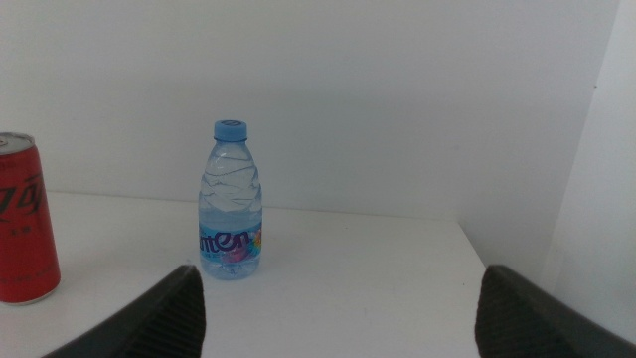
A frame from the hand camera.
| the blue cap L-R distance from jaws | Left: 9 cm |
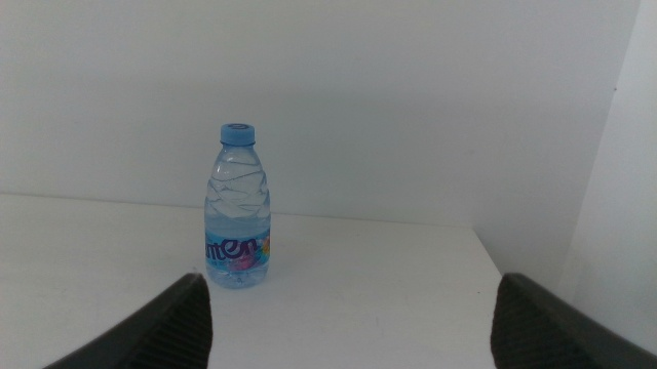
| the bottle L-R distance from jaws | Left: 9 cm |
